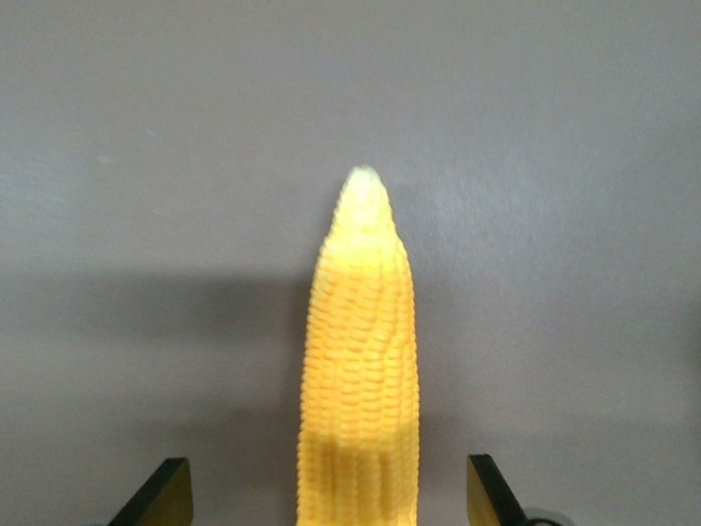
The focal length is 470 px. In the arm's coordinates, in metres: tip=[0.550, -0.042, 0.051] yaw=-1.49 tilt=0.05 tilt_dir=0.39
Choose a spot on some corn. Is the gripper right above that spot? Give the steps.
Corn: pixel (360, 442)
Going straight down, the gripper lands at: (332, 452)
Offset right in the image ≈ 0.010 m
Offset up in the image ≈ 0.003 m
Image right, in the arm's axes = (cos(yaw), sin(yaw)) = (cos(-1.49), sin(-1.49)) = (0.081, -0.997)
Image up, in the arm's axes = (-sin(yaw), cos(yaw)) = (0.997, 0.081)
Move = offset right × image right + offset up × image up = 0.010 × (0.081, -0.997) + 0.003 × (0.997, 0.081) = (0.004, -0.010) m
Target = tip + move = (0.550, -0.042) + (0.004, -0.010) = (0.554, -0.052) m
Length of the move = √(0.004² + (-0.010)²) = 0.011 m
Lined up (within 0.02 m)? 0.011 < 0.02, so yes
